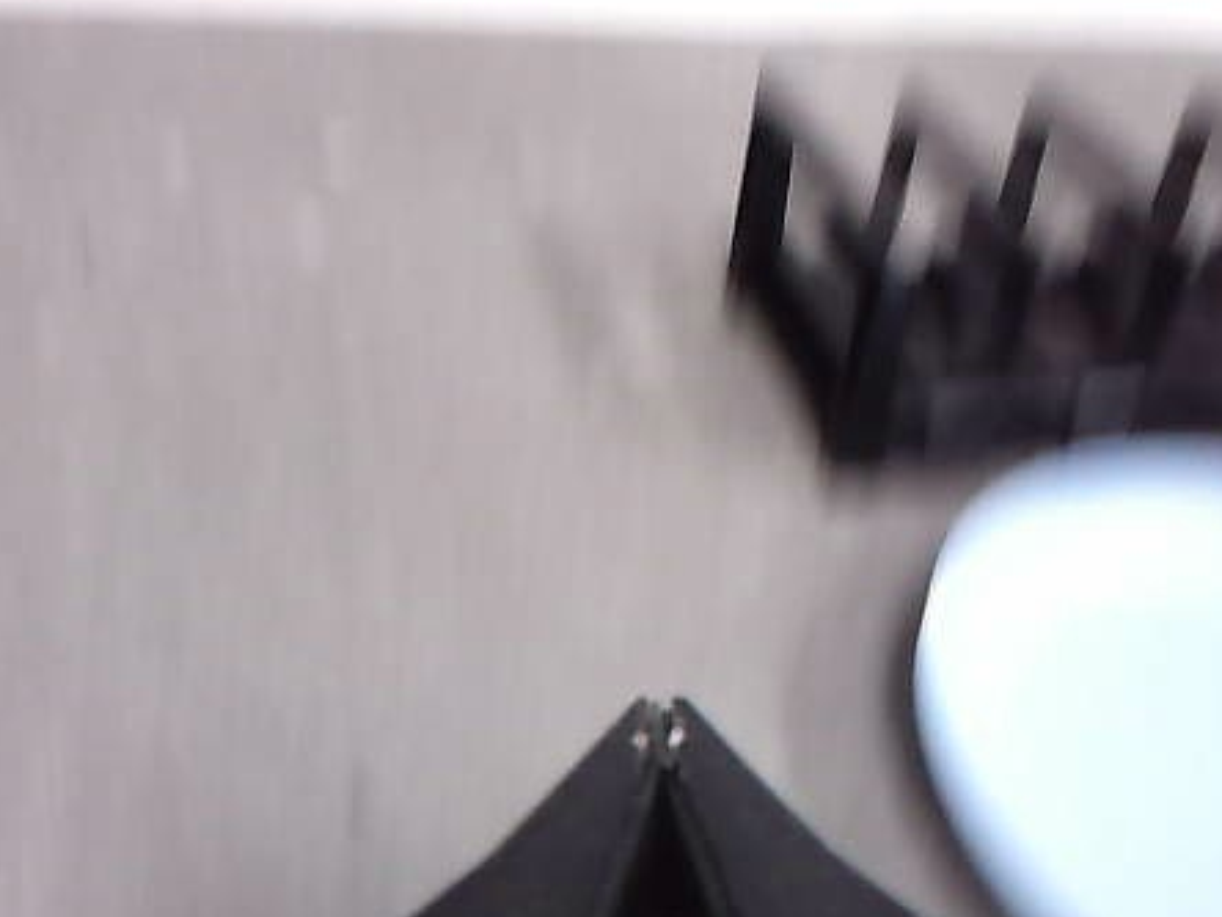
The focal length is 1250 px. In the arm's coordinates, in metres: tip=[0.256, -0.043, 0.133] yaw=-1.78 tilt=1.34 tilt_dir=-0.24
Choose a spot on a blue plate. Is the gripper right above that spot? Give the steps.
Blue plate: pixel (1217, 709)
Going straight down, the gripper lands: below the image
Gap right in the image ≈ 0.149 m
Gap up in the image ≈ 0.130 m
Image right, in the arm's axes = (cos(yaw), sin(yaw)) = (cos(-1.78), sin(-1.78)) = (-0.208, -0.978)
Image up, in the arm's axes = (-sin(yaw), cos(yaw)) = (0.978, -0.208)
Move = gap right × image right + gap up × image up = 0.149 × (-0.208, -0.978) + 0.130 × (0.978, -0.208) = (0.096, -0.173) m
New position = tip + move = (0.256, -0.043) + (0.096, -0.173) = (0.352, -0.216) m
Length of the move = √(0.096² + (-0.173)²) = 0.198 m
Lined up (within 0.02 m)? 0.198 ≥ 0.02, so no
